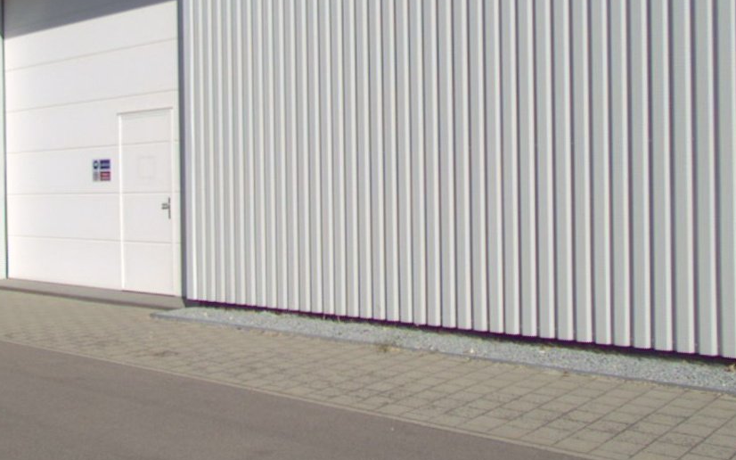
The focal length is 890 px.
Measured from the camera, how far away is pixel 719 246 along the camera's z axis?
618 centimetres

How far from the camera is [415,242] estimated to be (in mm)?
7742

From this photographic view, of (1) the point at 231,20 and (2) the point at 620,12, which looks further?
(1) the point at 231,20

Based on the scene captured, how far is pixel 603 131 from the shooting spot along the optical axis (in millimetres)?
6633

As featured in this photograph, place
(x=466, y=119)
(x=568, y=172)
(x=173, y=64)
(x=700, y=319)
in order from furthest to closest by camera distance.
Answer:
(x=173, y=64), (x=466, y=119), (x=568, y=172), (x=700, y=319)

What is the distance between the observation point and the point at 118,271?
11.4 metres

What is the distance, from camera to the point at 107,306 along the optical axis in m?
10.3

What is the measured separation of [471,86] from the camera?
7337 millimetres

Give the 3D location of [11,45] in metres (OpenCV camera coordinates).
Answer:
(-5.38, -2.69, 12.94)

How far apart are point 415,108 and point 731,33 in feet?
8.37

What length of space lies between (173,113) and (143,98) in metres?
0.64

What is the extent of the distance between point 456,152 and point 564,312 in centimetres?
154

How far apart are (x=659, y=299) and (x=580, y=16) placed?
208 centimetres

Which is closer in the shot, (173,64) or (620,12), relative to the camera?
(620,12)

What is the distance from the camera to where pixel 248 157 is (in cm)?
893

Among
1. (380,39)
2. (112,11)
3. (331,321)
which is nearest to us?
(380,39)

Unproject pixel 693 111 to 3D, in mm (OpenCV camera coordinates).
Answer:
(2225, -792, 6242)

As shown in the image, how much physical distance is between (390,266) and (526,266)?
4.28ft

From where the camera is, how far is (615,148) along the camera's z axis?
6.63m

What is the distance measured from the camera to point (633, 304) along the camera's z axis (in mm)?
6583

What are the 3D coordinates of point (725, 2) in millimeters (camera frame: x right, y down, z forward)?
(2384, -1486, 6070)

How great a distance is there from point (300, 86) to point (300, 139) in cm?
50

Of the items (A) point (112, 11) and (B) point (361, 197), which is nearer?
(B) point (361, 197)
